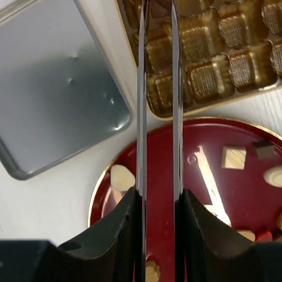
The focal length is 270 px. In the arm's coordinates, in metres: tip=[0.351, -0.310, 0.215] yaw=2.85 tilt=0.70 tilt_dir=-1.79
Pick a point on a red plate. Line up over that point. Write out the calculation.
Red plate: pixel (214, 201)
Where the gripper would land: (170, 150)
Gap right in the image: about 0.057 m
Gap up in the image: about -0.067 m
Image right, in the arm's axes = (cos(yaw), sin(yaw)) = (cos(2.85), sin(2.85)) = (-0.958, 0.287)
Image up, in the arm's axes = (-sin(yaw), cos(yaw)) = (-0.287, -0.958)
Move = gap right * image right + gap up * image up = 0.057 * (-0.958, 0.287) + (-0.067) * (-0.287, -0.958) = (-0.035, 0.081) m
New position = tip + move = (0.351, -0.310) + (-0.035, 0.081) = (0.316, -0.229) m
Distance to move = sqrt((-0.035)^2 + 0.081^2) = 0.088 m
Lined up already (within 0.02 m)? 0.088 >= 0.02, so no
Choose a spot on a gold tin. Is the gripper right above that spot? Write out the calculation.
Gold tin: pixel (248, 61)
Where the gripper would land: (170, 150)
Gap right in the image: about 0.086 m
Gap up in the image: about 0.102 m
Image right, in the arm's axes = (cos(yaw), sin(yaw)) = (cos(2.85), sin(2.85)) = (-0.958, 0.287)
Image up, in the arm's axes = (-sin(yaw), cos(yaw)) = (-0.287, -0.958)
Move = gap right * image right + gap up * image up = 0.086 * (-0.958, 0.287) + 0.102 * (-0.287, -0.958) = (-0.112, -0.073) m
New position = tip + move = (0.351, -0.310) + (-0.112, -0.073) = (0.239, -0.383) m
Distance to move = sqrt((-0.112)^2 + (-0.073)^2) = 0.134 m
Lined up (within 0.02 m)? 0.134 >= 0.02, so no
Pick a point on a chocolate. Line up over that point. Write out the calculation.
Chocolate: pixel (280, 176)
Where the gripper would land: (170, 150)
Gap right in the image: about 0.132 m
Gap up in the image: about -0.029 m
Image right, in the arm's axes = (cos(yaw), sin(yaw)) = (cos(2.85), sin(2.85)) = (-0.958, 0.287)
Image up, in the arm's axes = (-sin(yaw), cos(yaw)) = (-0.287, -0.958)
Move = gap right * image right + gap up * image up = 0.132 * (-0.958, 0.287) + (-0.029) * (-0.287, -0.958) = (-0.118, 0.066) m
New position = tip + move = (0.351, -0.310) + (-0.118, 0.066) = (0.233, -0.244) m
Distance to move = sqrt((-0.118)^2 + 0.066^2) = 0.135 m
Lined up already (within 0.02 m)? 0.135 >= 0.02, so no
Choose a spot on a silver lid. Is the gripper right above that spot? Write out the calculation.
Silver lid: pixel (36, 86)
Where the gripper would land: (170, 150)
Gap right in the image: about -0.168 m
Gap up in the image: about 0.078 m
Image right, in the arm's axes = (cos(yaw), sin(yaw)) = (cos(2.85), sin(2.85)) = (-0.958, 0.287)
Image up, in the arm's axes = (-sin(yaw), cos(yaw)) = (-0.287, -0.958)
Move = gap right * image right + gap up * image up = -0.168 * (-0.958, 0.287) + 0.078 * (-0.287, -0.958) = (0.139, -0.123) m
New position = tip + move = (0.351, -0.310) + (0.139, -0.123) = (0.490, -0.433) m
Distance to move = sqrt(0.139^2 + (-0.123)^2) = 0.186 m
Lined up (within 0.02 m)? 0.186 >= 0.02, so no
